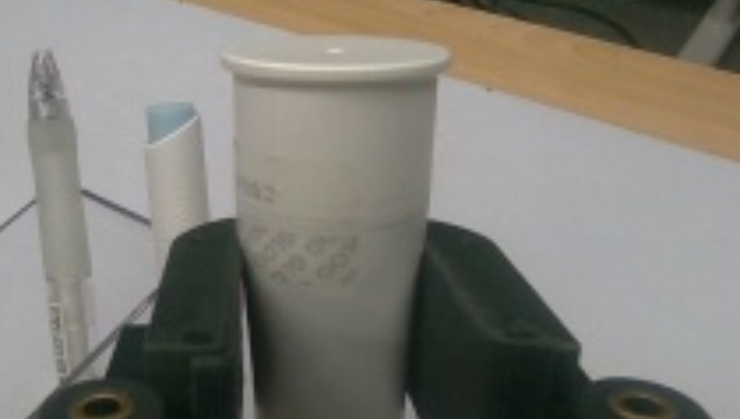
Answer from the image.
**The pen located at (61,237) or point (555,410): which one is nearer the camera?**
Point (555,410)

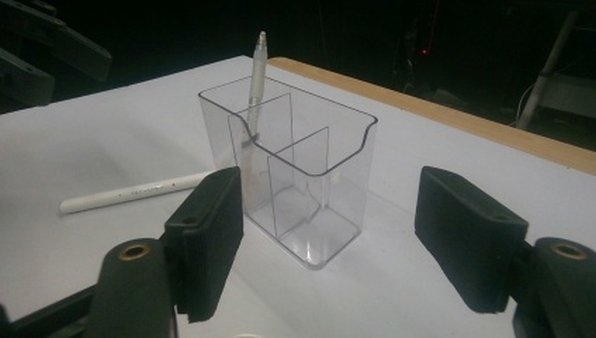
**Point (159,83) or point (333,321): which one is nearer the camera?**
Point (333,321)

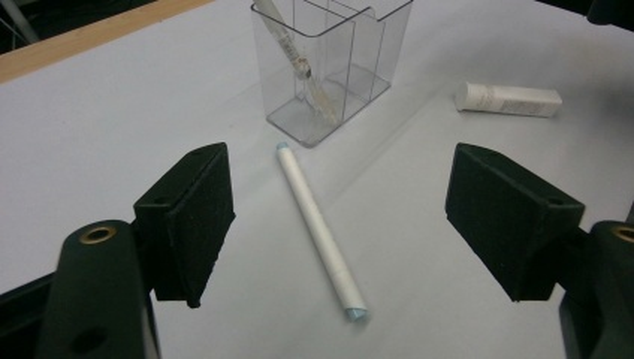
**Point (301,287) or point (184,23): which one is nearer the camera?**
Point (301,287)

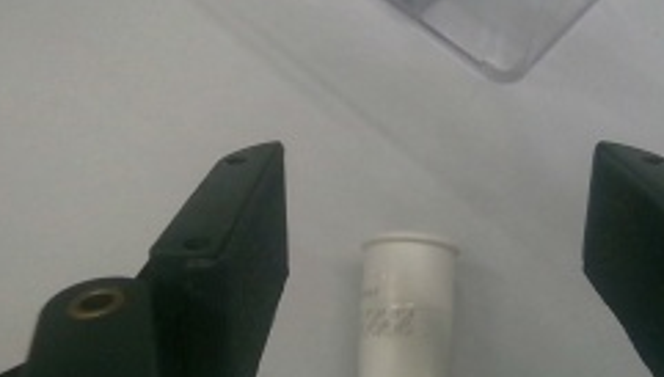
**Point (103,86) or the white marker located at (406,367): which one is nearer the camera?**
The white marker located at (406,367)

